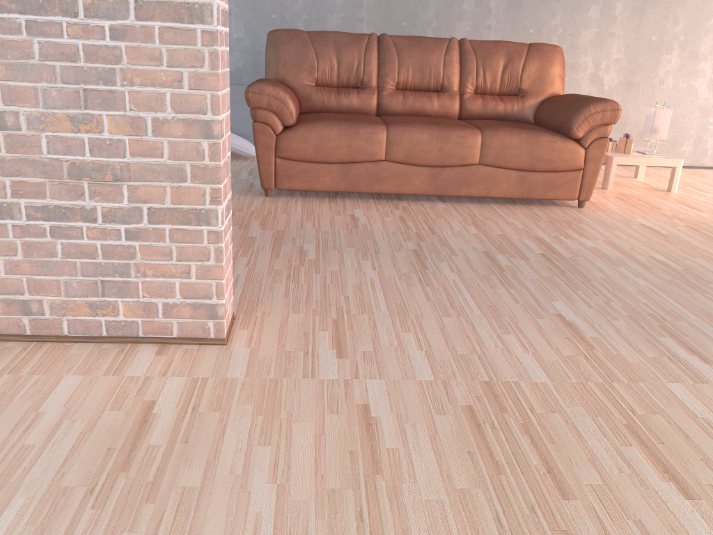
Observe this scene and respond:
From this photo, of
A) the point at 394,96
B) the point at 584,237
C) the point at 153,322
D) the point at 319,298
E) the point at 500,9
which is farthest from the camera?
the point at 500,9

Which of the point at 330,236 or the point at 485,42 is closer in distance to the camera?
the point at 330,236

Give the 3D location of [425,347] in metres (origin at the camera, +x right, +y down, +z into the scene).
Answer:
(0.21, 0.25, 1.89)

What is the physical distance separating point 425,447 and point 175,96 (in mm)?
1077

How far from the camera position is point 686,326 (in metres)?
2.15

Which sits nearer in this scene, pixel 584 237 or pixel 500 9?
pixel 584 237

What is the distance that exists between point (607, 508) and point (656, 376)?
2.22ft

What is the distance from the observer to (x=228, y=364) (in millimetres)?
1730

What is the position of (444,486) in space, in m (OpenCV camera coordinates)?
(0.18, 0.46, 1.29)

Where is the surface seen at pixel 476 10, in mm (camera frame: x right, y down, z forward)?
(973, -2079, 5003)

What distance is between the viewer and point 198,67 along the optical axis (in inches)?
62.3

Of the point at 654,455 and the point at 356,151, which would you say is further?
the point at 356,151

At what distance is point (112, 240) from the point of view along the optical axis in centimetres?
172

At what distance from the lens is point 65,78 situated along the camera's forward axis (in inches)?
61.8

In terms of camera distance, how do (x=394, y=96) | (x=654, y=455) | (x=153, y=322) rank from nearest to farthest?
(x=654, y=455), (x=153, y=322), (x=394, y=96)

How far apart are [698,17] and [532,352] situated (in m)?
4.60

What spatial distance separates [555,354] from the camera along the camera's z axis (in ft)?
6.21

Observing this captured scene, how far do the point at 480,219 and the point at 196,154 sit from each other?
2098 mm

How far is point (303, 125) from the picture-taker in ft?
11.6

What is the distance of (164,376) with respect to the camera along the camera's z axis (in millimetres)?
1651

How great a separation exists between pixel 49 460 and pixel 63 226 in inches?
26.4

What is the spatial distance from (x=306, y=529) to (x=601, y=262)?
2101 mm

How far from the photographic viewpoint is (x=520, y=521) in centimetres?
120
